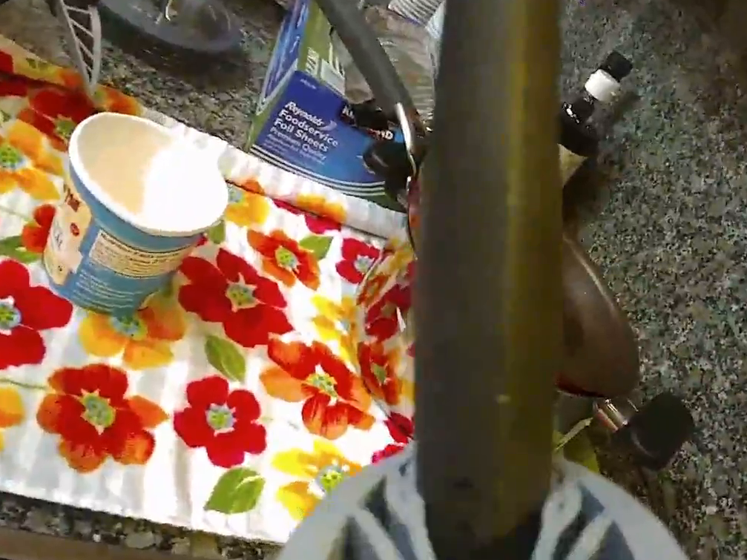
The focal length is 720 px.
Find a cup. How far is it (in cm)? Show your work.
Location: (146, 190)
Edges: (116, 312), (159, 124)
Span in pixels = sqrt((159 - 116)**2 + (312 - 124)**2) = 193 px
Real span ~ 11.3 cm
Depth = focal length * real span / span in pixels = 720 * 11.3 / 193 = 42.2 cm
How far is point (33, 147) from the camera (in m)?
0.453
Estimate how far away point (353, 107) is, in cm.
58.9
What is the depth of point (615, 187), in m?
0.791
